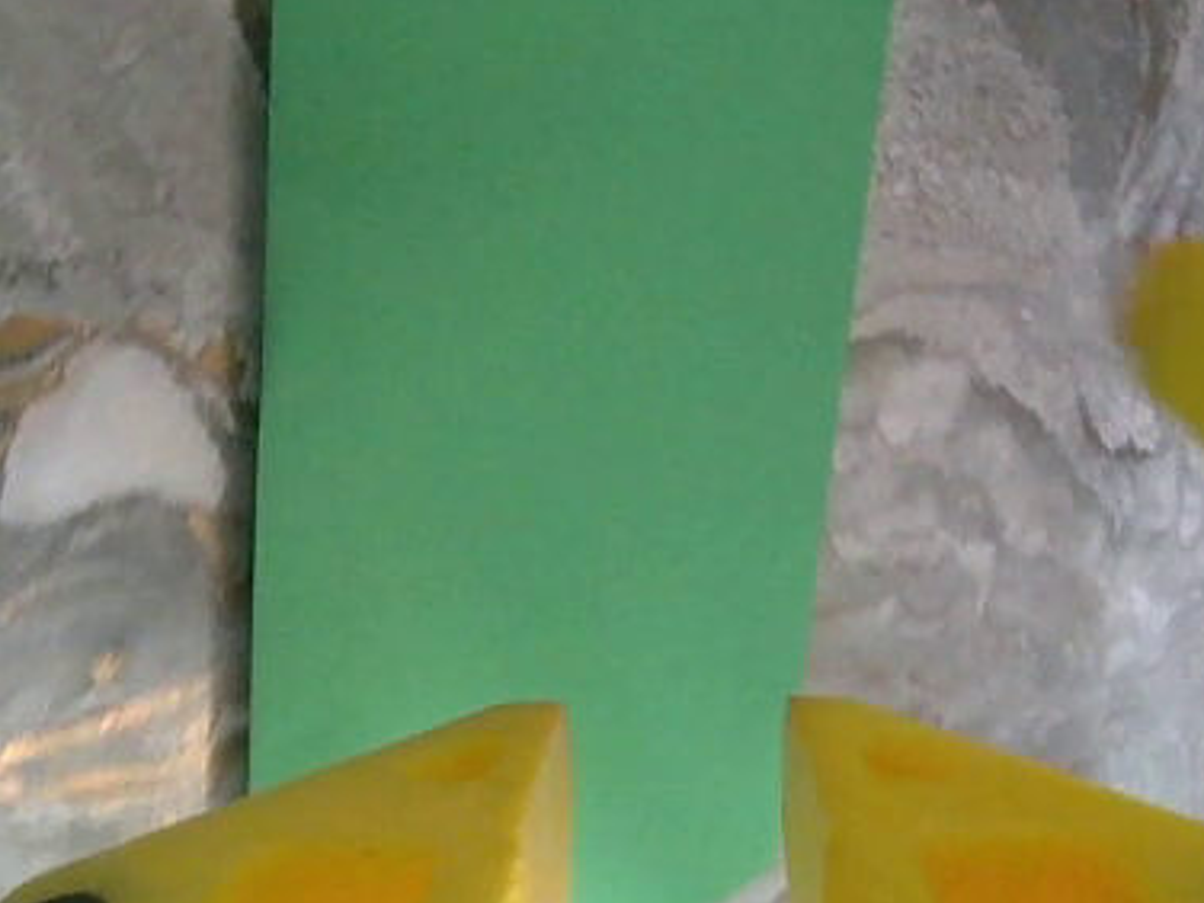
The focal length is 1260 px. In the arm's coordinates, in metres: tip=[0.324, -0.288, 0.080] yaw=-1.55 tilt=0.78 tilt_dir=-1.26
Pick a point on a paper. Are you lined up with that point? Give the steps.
Paper: at (571, 164)
Going straight down, the gripper lands at: (289, 527)
Error right in the picture ≈ 0.039 m
Error up in the picture ≈ 0.036 m
Picture right, in the arm's axes = (cos(yaw), sin(yaw)) = (cos(-1.55), sin(-1.55)) = (0.021, -1.000)
Picture up, in the arm's axes = (-sin(yaw), cos(yaw)) = (1.000, 0.021)
Move = error right · picture right + error up · picture up = 0.039 · (0.021, -1.000) + 0.036 · (1.000, 0.021) = (0.037, -0.038) m
Goal = tip + move = (0.324, -0.288) + (0.037, -0.038) = (0.361, -0.326) m
Length of the move = √(0.037² + (-0.038)²) = 0.053 m
Lined up (within 0.02 m)? 0.053 ≥ 0.02, so no
